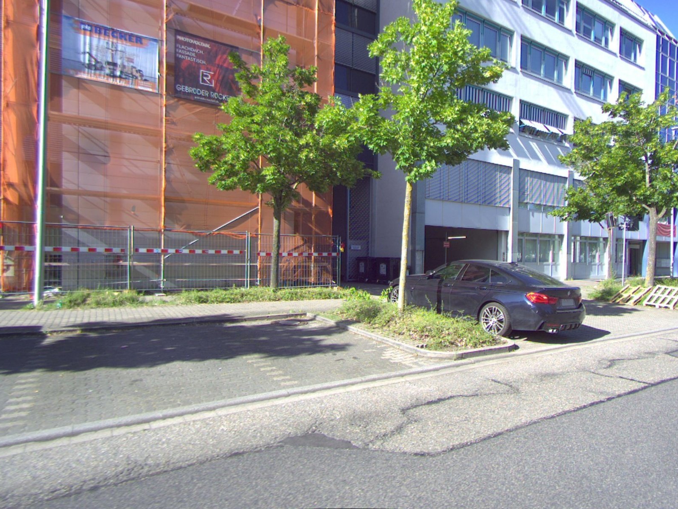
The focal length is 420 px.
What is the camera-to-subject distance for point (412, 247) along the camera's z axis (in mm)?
19611

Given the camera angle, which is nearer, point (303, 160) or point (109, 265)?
point (303, 160)

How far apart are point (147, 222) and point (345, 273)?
10.6 meters

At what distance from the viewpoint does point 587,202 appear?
21.7 meters

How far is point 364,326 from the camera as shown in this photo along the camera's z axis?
762 cm

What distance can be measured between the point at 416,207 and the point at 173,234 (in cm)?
1083

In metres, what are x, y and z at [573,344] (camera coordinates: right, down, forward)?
(4.10, 1.51, 7.12)

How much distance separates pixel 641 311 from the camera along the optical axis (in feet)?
36.9

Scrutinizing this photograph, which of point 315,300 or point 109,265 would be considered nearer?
point 315,300

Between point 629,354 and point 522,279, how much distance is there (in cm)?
197

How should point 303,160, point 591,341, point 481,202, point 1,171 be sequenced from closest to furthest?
1. point 591,341
2. point 303,160
3. point 1,171
4. point 481,202

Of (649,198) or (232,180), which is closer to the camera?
(232,180)

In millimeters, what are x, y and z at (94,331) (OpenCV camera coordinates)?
(-4098, 1237, 7149)

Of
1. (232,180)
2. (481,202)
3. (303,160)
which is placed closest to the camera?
(303,160)

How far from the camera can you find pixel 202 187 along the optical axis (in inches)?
584

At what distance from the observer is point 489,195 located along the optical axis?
22.5 metres

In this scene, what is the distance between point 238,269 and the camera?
1558 centimetres

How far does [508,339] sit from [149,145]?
12.5m

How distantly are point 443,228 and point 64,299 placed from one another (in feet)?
59.8

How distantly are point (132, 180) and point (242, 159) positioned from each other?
5131mm

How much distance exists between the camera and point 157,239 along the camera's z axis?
1415cm

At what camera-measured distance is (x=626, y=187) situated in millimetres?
14799

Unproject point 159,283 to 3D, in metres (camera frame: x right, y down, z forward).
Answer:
(-6.05, 0.93, 14.28)
